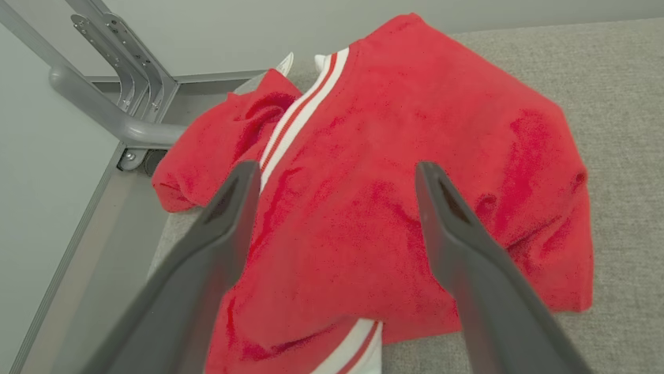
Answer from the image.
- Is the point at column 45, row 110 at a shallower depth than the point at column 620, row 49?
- No
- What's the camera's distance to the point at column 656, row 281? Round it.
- 14 cm
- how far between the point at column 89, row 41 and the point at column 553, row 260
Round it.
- 63 cm
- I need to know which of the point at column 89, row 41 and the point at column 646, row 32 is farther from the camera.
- The point at column 89, row 41
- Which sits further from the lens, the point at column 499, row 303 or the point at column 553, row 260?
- The point at column 553, row 260
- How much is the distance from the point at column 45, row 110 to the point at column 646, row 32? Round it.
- 62 cm
